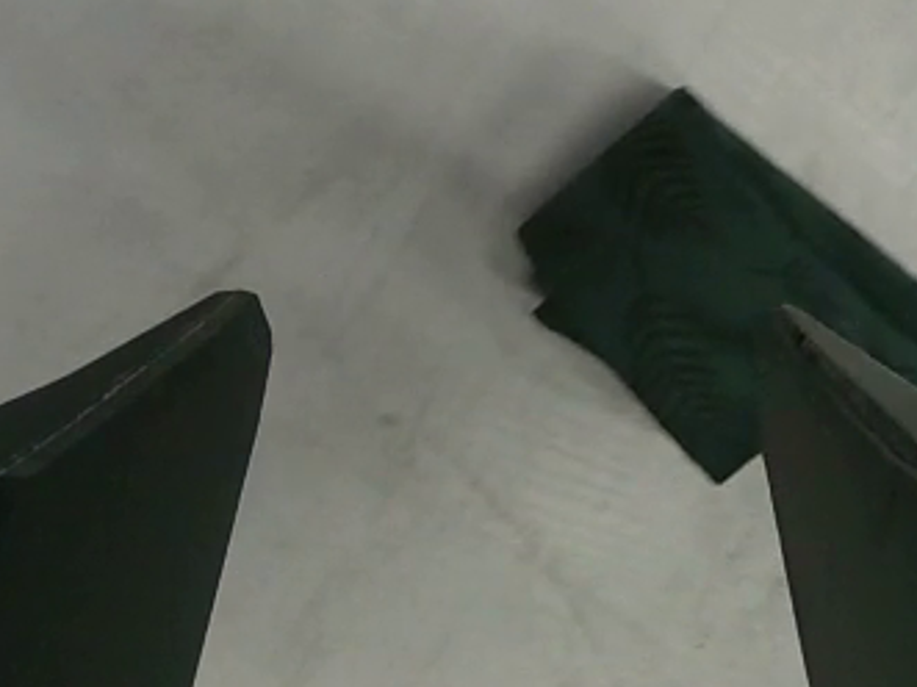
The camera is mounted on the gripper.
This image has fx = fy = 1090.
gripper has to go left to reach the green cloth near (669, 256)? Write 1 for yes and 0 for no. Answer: 0
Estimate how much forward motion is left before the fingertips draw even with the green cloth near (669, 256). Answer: About 0.054 m, forward only.
